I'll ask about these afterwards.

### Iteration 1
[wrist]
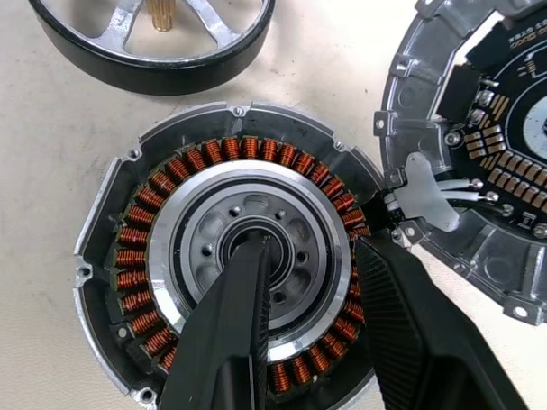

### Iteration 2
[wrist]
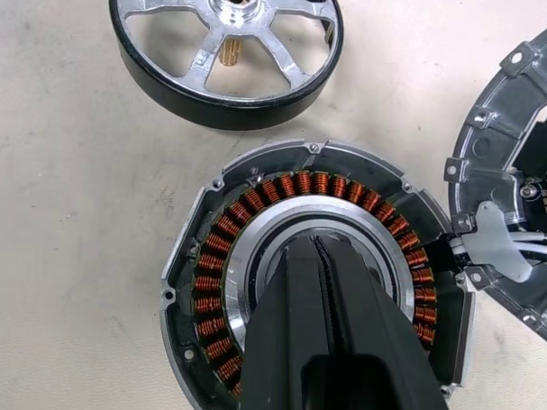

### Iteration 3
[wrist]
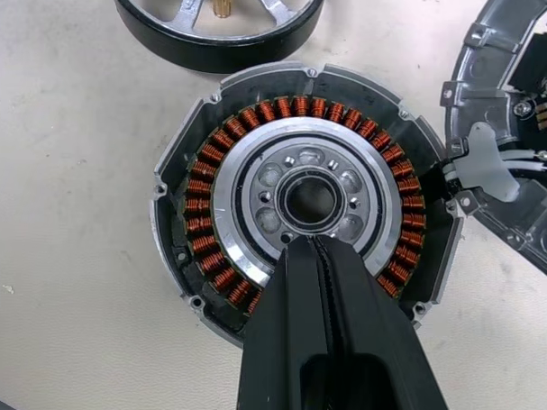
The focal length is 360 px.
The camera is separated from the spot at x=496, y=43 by 3.9 in.
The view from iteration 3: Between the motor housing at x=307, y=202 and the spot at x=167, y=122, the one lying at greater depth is the spot at x=167, y=122.
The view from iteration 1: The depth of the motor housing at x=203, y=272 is 4.0 in.
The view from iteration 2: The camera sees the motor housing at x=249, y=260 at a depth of 4.0 in.
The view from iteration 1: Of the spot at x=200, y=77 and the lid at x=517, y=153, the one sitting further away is the spot at x=200, y=77.
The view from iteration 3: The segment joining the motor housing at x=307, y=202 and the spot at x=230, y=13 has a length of 3.7 in.
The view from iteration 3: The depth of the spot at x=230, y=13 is 5.9 in.
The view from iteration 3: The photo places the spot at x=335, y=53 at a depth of 6.0 in.
